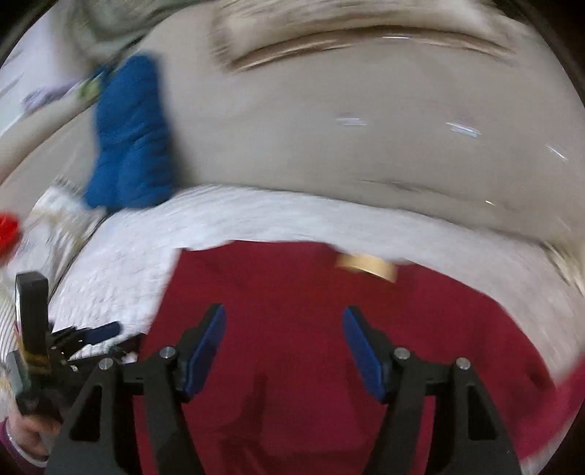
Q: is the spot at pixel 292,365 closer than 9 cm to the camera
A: No.
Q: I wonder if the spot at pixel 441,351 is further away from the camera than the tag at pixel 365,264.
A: No.
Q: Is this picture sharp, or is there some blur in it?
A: The picture is blurry, with sideways motion smearing much of it, especially toward the right.
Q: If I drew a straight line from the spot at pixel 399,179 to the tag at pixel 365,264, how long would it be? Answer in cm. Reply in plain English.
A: Between the spot at pixel 399,179 and the tag at pixel 365,264, the distance is 14 cm.
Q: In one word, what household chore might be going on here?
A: Folding
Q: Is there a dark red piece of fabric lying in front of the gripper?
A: Yes, a dark red piece of fabric is spread out in front of the gripper.
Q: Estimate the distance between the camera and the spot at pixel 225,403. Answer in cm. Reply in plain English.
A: As far as I can tell, the spot at pixel 225,403 is 15 cm from the camera.
